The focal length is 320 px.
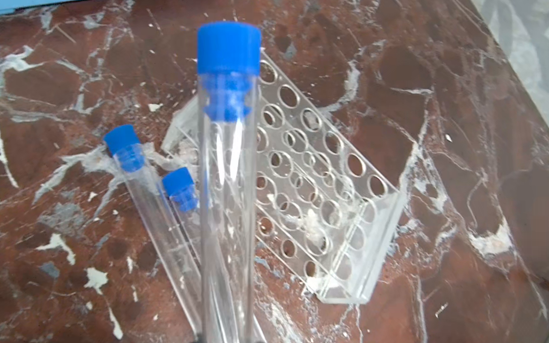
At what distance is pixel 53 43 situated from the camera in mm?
162

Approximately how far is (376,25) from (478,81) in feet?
0.485

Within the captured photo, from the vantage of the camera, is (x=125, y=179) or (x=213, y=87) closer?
(x=213, y=87)

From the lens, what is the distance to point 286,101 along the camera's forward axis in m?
0.236

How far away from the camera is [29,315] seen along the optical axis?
0.401 ft

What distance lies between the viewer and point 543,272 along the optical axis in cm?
33.5

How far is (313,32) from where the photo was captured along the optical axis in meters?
0.277

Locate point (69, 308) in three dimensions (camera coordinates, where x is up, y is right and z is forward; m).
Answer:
(-0.058, -0.094, 0.130)

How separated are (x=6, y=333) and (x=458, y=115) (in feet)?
1.282

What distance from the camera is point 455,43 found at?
39.4 centimetres

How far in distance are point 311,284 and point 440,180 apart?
0.545ft

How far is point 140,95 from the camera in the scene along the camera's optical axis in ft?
0.589

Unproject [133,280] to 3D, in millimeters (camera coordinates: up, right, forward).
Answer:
(-51, -71, 148)

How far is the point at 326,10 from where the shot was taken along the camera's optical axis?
0.969ft

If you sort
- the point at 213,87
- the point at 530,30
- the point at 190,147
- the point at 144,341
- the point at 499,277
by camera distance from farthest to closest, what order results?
the point at 530,30 > the point at 499,277 > the point at 190,147 > the point at 144,341 > the point at 213,87

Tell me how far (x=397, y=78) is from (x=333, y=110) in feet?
0.311

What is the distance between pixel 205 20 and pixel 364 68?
148mm

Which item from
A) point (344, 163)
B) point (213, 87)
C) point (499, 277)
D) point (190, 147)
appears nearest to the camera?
point (213, 87)

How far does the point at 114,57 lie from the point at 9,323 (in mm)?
139

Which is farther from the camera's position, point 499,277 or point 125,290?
point 499,277

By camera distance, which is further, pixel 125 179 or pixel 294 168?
pixel 294 168

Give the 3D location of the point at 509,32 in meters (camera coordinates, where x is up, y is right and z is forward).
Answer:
(0.182, 0.322, 0.503)

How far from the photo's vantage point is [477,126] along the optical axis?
36.0 centimetres
